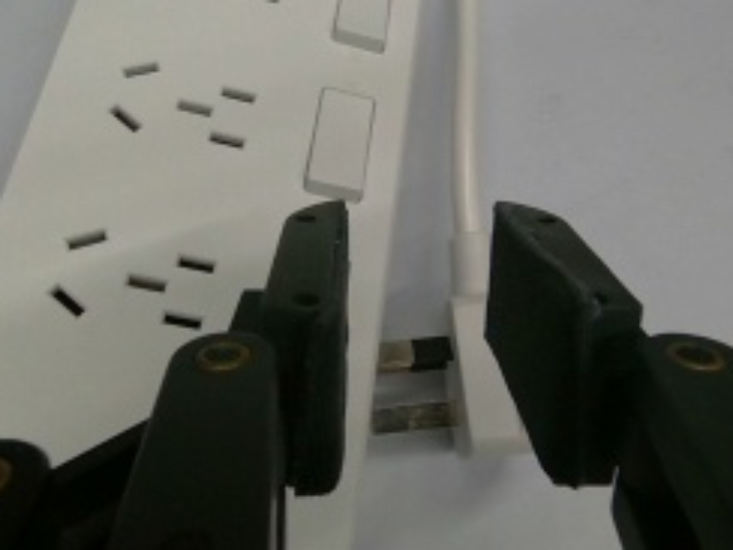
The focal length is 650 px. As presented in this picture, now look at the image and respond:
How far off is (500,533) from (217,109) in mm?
124

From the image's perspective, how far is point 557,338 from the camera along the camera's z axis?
0.281 feet

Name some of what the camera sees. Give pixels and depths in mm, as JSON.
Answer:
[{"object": "plug", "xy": [476, 395], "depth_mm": 138}]

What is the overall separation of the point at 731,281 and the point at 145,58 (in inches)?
7.08

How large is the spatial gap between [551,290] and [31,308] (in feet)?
0.335

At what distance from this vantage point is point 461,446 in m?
0.147

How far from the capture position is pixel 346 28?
16.7cm

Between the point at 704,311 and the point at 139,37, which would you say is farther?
the point at 704,311

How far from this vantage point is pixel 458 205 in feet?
0.540

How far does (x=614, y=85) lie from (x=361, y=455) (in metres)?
0.151

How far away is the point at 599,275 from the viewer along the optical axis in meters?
0.084

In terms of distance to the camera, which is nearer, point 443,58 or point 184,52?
point 184,52

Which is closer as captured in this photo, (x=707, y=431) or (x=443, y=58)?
(x=707, y=431)

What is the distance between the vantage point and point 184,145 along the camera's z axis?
14.9 centimetres

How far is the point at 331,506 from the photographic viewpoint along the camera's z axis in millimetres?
133

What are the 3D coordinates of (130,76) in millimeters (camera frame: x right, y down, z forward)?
(-55, -47, 151)

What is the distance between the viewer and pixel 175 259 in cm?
14.1

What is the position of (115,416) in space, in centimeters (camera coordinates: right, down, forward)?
(-4.9, 2.8, 12.9)
